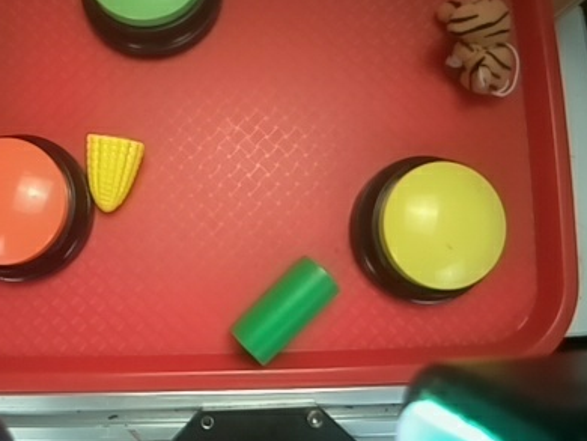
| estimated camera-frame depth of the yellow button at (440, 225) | 27.7 cm |
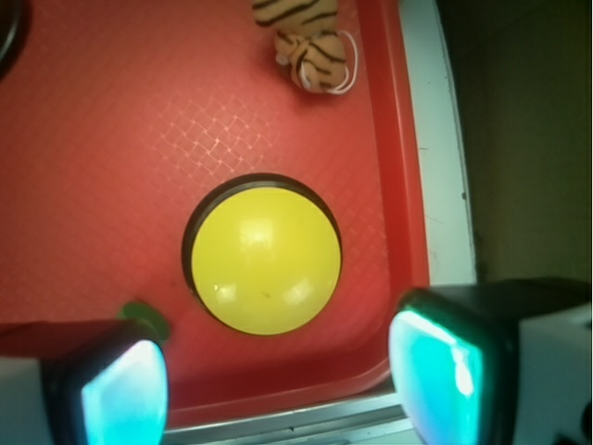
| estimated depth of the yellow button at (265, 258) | 13.7 cm |
